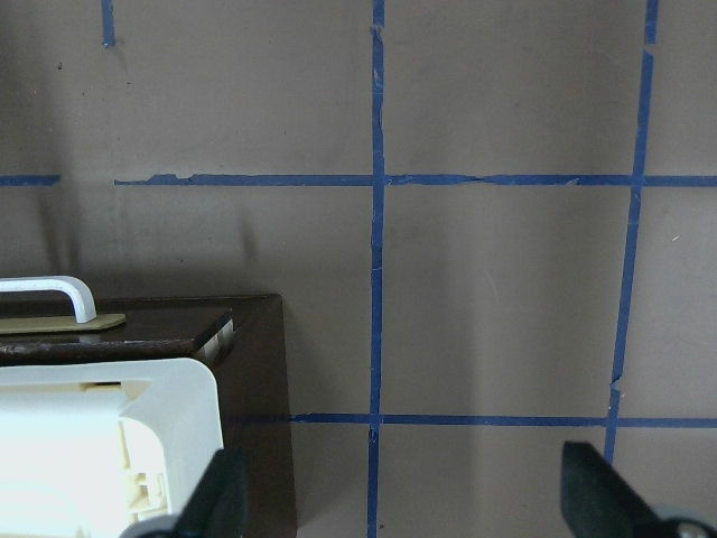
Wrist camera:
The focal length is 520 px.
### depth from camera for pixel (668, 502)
It's roughly 536 mm from the lens.

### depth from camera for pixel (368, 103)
It's roughly 471 mm from the lens.

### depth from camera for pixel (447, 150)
It's roughly 477 mm from the lens.

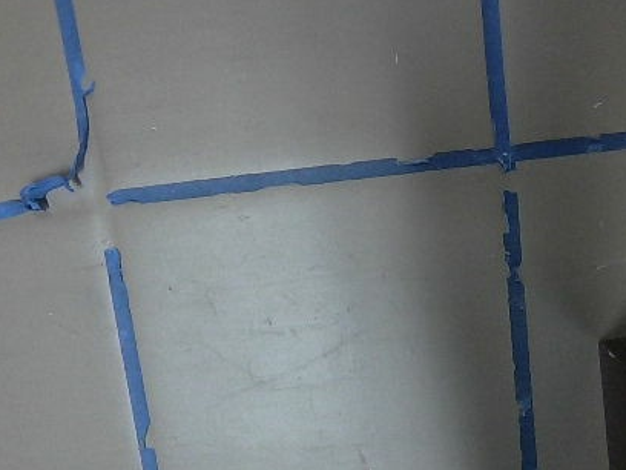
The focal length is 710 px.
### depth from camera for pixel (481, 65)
It's roughly 403 mm from the lens.

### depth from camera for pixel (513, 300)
It's roughly 423 mm from the lens.

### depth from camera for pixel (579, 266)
It's roughly 416 mm from the lens.

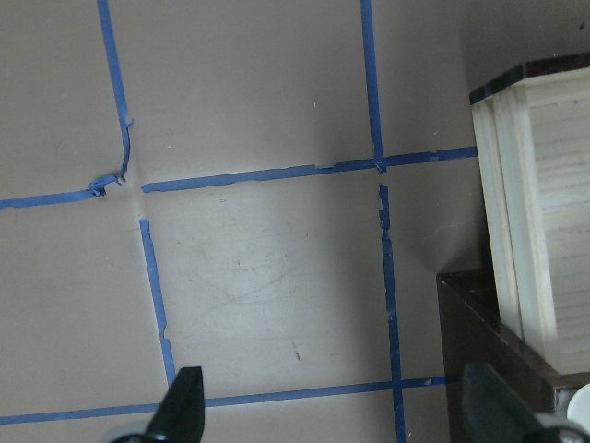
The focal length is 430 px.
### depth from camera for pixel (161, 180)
It's roughly 422 mm from the lens.

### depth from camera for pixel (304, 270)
It's roughly 438 mm from the lens.

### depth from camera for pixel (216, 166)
It's roughly 419 mm from the lens.

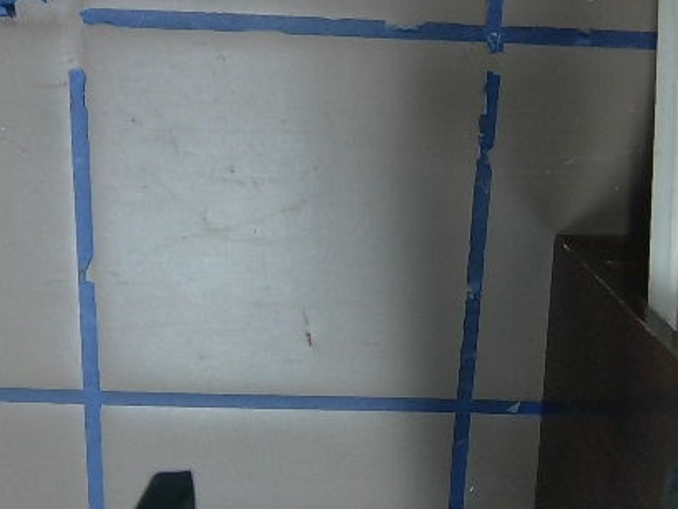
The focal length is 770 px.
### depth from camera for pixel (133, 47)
It's roughly 440 mm from the lens.

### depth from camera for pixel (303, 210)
It's roughly 470 mm from the lens.

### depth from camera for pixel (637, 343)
It's roughly 348 mm from the lens.

